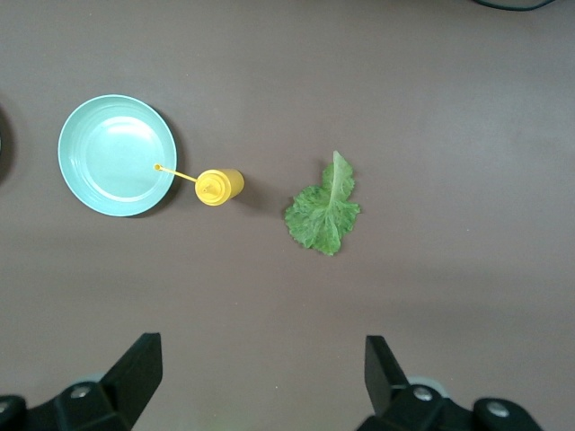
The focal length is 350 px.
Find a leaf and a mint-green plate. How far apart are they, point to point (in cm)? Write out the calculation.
Leaf: at (320, 215), depth ≈ 59.1 cm
Mint-green plate: at (114, 138), depth ≈ 58.6 cm
Difference across the image ≈ 37.2 cm
Depth difference = 59.1 - 58.6 = 0.5 cm
Distance = √(difference across the image² + depth difference²) = √(37.2² + 0.5²) = 37.2 cm
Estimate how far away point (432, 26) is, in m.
0.56
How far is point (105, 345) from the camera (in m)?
0.65
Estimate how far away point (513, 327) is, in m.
0.62
